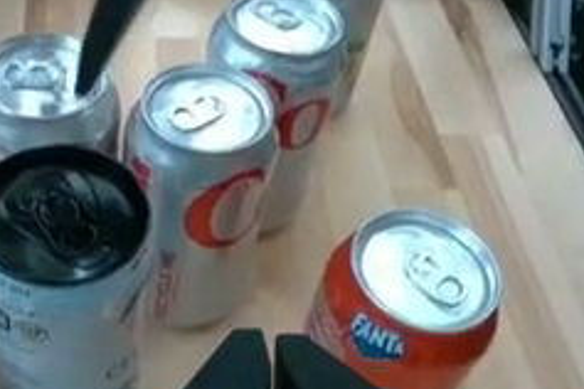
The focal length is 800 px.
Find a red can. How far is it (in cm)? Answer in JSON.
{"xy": [402, 318], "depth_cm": 27.0}
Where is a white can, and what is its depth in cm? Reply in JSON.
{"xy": [57, 230], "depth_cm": 23.4}
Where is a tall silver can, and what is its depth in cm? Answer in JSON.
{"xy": [200, 148], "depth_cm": 30.9}
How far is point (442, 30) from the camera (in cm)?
58.4
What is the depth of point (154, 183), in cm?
32.2
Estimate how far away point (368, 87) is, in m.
0.534
